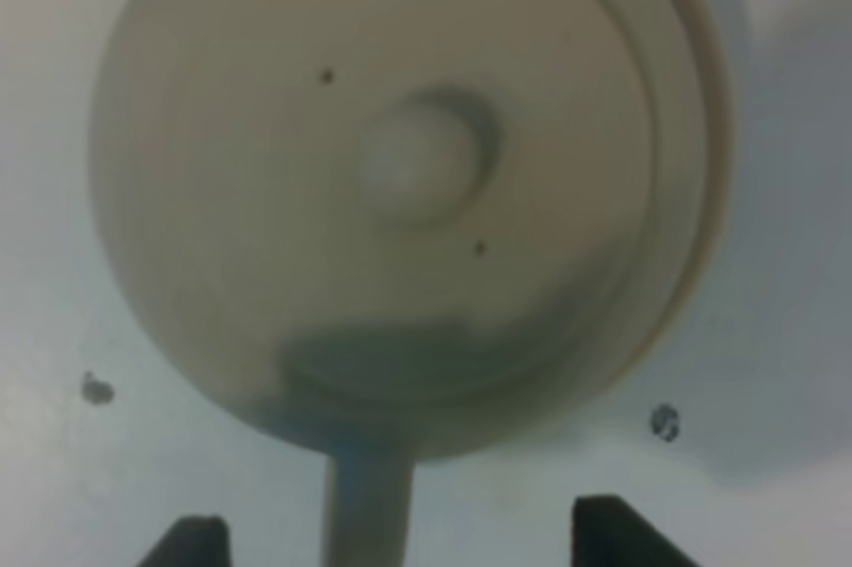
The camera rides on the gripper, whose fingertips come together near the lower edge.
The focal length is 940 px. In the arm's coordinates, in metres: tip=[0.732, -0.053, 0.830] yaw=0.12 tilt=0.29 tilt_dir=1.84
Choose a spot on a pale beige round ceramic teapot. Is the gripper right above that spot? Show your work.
Pale beige round ceramic teapot: at (410, 178)
Spot straight below the gripper: (376, 428)
Error right in the image ~ 0.006 m
Error up in the image ~ 0.049 m
Image right, in the arm's axes = (cos(yaw), sin(yaw)) = (cos(0.12), sin(0.12)) = (0.993, 0.120)
Image up, in the arm's axes = (-sin(yaw), cos(yaw)) = (-0.120, 0.993)
Move = error right * image right + error up * image up = 0.006 * (0.993, 0.120) + 0.049 * (-0.120, 0.993) = (0.000, 0.049) m
Goal = tip + move = (0.732, -0.053) + (0.000, 0.049) = (0.732, -0.004) m
Length of the move = sqrt(0.000**2 + 0.049**2) = 0.049 m
Lined up (within 0.02 m)? 0.049 >= 0.02, so no
